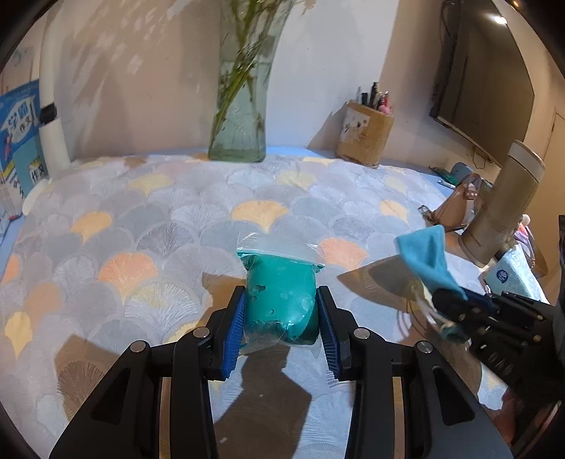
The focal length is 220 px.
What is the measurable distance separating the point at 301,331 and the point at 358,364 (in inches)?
1.41

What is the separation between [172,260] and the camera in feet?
0.527

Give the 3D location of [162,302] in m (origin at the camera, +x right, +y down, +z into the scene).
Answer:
(-0.084, 0.047, 0.133)

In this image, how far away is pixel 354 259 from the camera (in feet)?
0.646

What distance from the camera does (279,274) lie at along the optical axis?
0.362 ft

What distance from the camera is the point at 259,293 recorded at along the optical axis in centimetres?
10.4

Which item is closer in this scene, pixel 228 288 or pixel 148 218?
pixel 228 288

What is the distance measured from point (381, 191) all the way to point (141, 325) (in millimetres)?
345

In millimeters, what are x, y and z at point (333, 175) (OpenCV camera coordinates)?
(81, -92, 316)

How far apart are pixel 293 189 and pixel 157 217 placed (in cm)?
16.2

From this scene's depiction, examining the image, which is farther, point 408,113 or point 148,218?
point 408,113

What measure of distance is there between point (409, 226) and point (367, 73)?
1.049 ft

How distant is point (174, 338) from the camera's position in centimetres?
11.7

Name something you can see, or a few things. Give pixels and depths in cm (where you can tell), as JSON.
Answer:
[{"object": "blue book", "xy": [21, 141]}, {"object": "woven pen holder", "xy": [366, 141], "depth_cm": 34.5}, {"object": "tan flask", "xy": [501, 205]}]

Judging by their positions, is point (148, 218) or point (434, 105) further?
point (434, 105)

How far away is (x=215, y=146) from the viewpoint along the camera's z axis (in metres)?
0.299

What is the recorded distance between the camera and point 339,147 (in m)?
0.391

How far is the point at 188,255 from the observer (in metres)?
0.168
